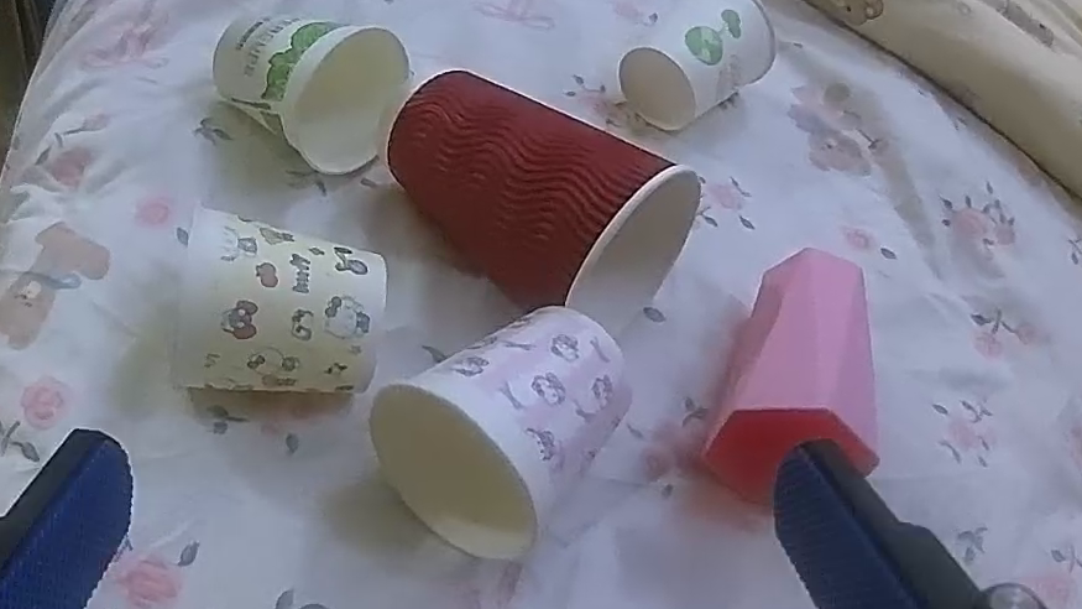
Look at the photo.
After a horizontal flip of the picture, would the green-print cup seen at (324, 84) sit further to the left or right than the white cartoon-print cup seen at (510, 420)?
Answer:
Right.
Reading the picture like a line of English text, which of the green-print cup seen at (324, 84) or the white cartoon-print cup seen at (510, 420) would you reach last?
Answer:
The white cartoon-print cup.
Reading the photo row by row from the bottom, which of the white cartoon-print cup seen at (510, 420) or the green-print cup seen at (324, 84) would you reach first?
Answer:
The white cartoon-print cup.
